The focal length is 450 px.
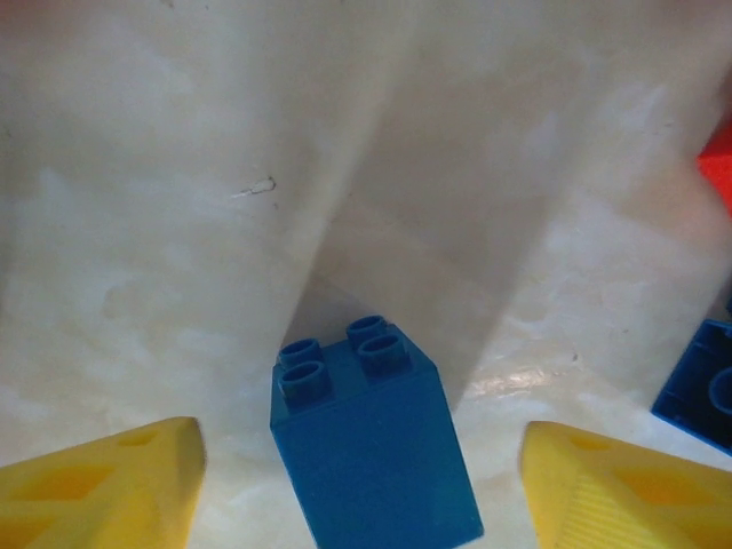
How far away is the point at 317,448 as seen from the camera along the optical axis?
3.13 inches

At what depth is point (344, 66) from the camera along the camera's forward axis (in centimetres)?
10.1

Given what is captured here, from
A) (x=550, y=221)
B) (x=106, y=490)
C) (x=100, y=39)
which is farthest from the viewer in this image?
(x=550, y=221)

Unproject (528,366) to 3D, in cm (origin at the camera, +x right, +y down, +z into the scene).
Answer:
(4.6, 2.4, 12.0)

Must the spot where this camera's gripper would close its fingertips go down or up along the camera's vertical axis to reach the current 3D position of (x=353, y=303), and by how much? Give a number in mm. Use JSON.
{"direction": "up", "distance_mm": 28}

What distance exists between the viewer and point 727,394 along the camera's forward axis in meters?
0.117

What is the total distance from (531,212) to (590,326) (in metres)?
0.036

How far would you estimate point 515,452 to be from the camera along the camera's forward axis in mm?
123

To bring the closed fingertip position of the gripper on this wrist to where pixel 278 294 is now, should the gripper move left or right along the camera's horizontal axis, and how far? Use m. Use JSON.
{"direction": "left", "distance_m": 0.020}

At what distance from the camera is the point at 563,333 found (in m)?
0.120

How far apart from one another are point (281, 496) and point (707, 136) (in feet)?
0.480

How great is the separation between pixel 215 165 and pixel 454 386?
80 millimetres

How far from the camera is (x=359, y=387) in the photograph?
82mm

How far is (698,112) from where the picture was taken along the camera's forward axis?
118 mm

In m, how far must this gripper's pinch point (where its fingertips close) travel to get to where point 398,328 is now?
0.027

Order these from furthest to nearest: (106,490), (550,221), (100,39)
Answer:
1. (550,221)
2. (100,39)
3. (106,490)

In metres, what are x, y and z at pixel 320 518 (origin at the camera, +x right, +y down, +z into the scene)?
(-0.007, 0.044, 0.081)

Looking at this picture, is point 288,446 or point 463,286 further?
point 463,286

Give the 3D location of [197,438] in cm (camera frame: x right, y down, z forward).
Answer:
(-3.3, 3.3, 9.1)

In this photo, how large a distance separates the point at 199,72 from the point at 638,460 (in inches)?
4.39

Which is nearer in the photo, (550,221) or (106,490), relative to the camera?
(106,490)

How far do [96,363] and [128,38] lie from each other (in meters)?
0.071

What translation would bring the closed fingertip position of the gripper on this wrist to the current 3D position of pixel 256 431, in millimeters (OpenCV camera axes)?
(-26, 3, 16)

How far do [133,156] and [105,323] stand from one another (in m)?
0.038

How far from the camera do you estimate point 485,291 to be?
4.52 inches

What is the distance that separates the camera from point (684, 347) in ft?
0.419
